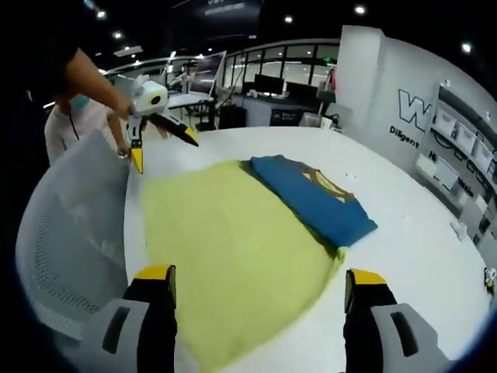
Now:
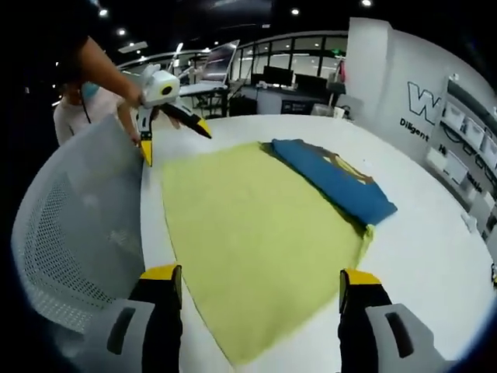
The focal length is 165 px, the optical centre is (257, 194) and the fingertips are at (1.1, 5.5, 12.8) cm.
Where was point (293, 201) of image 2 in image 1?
[265, 223]
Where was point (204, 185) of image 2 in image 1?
[182, 205]
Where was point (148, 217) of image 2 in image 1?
[131, 234]
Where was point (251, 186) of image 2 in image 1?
[226, 207]
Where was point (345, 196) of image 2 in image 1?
[319, 217]
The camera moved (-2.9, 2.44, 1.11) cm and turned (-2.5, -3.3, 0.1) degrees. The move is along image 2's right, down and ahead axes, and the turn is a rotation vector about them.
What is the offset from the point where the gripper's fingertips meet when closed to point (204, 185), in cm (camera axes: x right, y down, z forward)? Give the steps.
Match in image 1: (182, 205)
Lens distortion: too large to triangulate
Depth by eye ≈ 27.7 cm
Right of the camera ≈ -9.3 cm
Down from the camera ≈ -1.6 cm
From the fingertips = (right, down, depth) - fingertips = (-9.3, -1.6, 27.7) - (1.1, 5.5, 12.8) = (-10.4, -7.1, 14.9) cm
Between the fingers? no
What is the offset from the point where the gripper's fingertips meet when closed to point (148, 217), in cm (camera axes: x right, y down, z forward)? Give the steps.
Match in image 1: (131, 234)
Lens distortion: too large to triangulate
Depth by eye ≈ 20.9 cm
Right of the camera ≈ -16.6 cm
Down from the camera ≈ 3.6 cm
From the fingertips = (right, down, depth) - fingertips = (-16.6, 3.6, 20.9) - (1.1, 5.5, 12.8) = (-17.7, -1.9, 8.1) cm
Between the fingers? no
